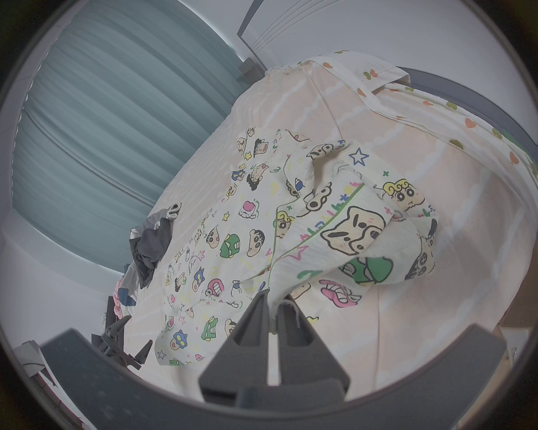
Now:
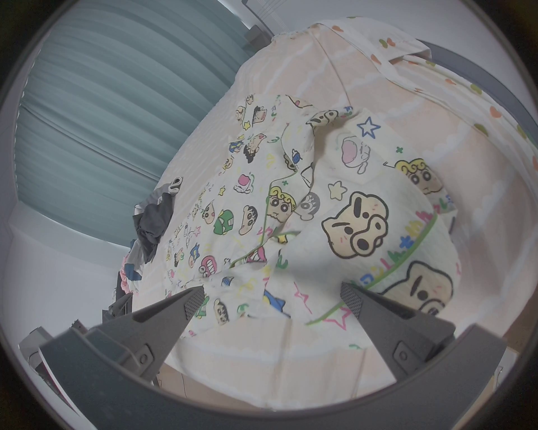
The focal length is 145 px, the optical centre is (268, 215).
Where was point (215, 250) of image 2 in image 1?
[221, 273]
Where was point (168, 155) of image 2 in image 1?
[164, 181]
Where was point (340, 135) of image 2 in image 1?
[335, 164]
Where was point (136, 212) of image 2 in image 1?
[132, 236]
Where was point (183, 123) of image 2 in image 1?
[180, 150]
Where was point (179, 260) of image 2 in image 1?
[180, 284]
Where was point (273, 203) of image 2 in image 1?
[281, 226]
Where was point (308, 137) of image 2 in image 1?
[309, 168]
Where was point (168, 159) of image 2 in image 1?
[164, 185]
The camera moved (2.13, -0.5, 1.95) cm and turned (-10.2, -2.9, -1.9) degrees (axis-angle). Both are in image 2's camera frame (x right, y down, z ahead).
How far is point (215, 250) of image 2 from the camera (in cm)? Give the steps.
Match in image 1: (221, 273)
Lens distortion: small
With the camera's turn undone = (221, 273) rotated by (10.2, 2.9, 1.9) degrees = (230, 243)
Disparity in x = 230 − 215 = 15 px
Pixels from centre = 230 − 268 = -38 px
Depth = (focal length × move right − pixels from centre × move ahead) ÷ disparity = (145 × 2.13 − (-38) × 1.95) ÷ 15 = (308.85 − (-74.1)) ÷ 15 = 382.95 ÷ 15 = 25.5 cm
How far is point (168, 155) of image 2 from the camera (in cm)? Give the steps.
Match in image 1: (164, 181)
Lens distortion: too large to triangulate
Depth ≈ 127.1 cm
